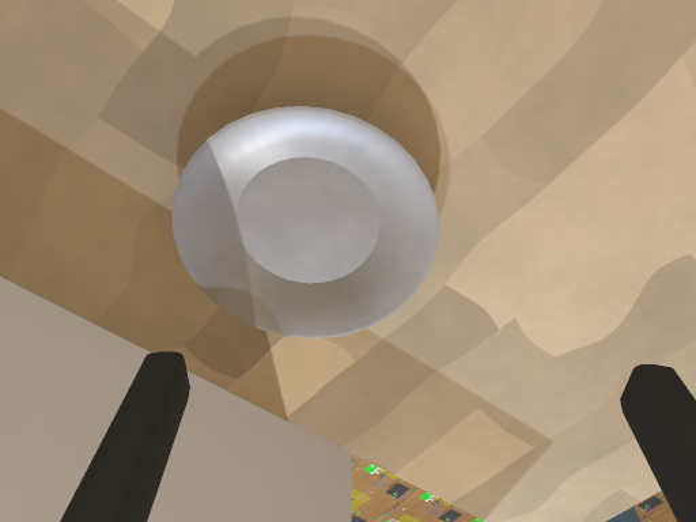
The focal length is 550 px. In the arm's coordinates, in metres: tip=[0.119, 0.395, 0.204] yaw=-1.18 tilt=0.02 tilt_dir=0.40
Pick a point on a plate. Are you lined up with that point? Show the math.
Plate: pixel (305, 222)
Going straight down, the gripper lands at: (374, 53)
Gap right in the image ≈ -0.040 m
Gap up in the image ≈ -0.102 m
Image right, in the arm's axes = (cos(yaw), sin(yaw)) = (cos(-1.18), sin(-1.18)) = (0.381, -0.925)
Image up, in the arm's axes = (-sin(yaw), cos(yaw)) = (0.925, 0.381)
Move = gap right × image right + gap up × image up = -0.040 × (0.381, -0.925) + (-0.102) × (0.925, 0.381) = (-0.110, -0.002) m
Goal = tip + move = (0.119, 0.395) + (-0.110, -0.002) = (0.009, 0.393) m
Length of the move = √((-0.110)² + (-0.002)²) = 0.110 m
Lined up (within 0.02 m)? 0.110 ≥ 0.02, so no
